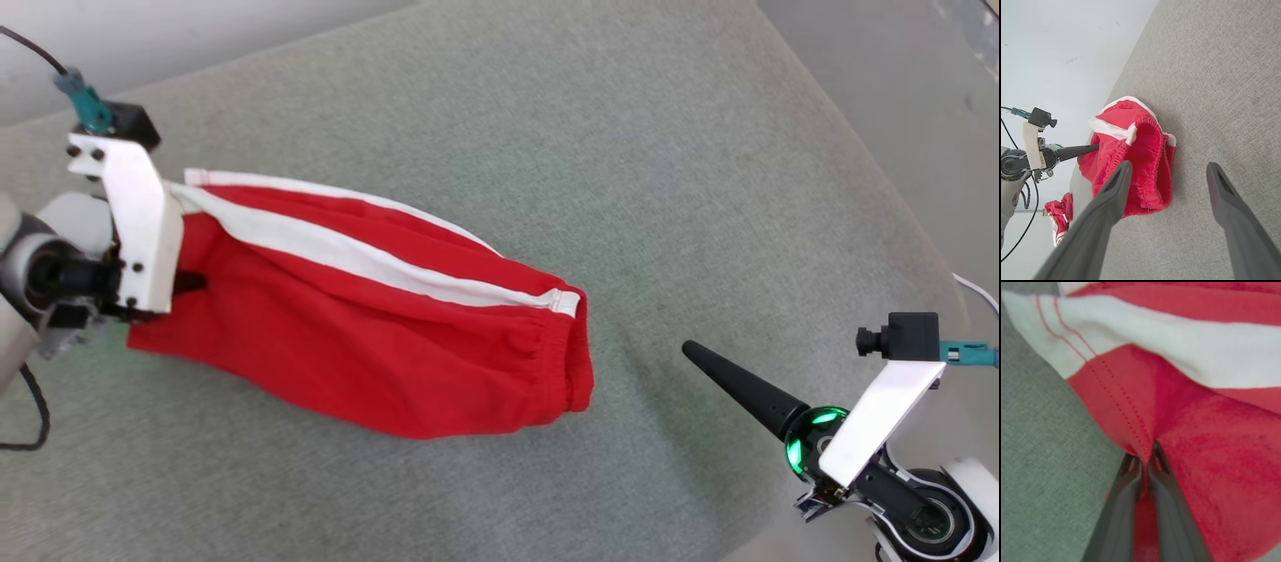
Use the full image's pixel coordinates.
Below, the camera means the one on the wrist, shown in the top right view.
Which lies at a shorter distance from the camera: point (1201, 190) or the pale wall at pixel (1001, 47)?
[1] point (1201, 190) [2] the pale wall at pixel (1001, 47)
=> [1]
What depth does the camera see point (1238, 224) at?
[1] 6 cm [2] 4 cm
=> [1]
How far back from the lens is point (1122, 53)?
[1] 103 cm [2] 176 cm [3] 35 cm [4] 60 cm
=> [4]
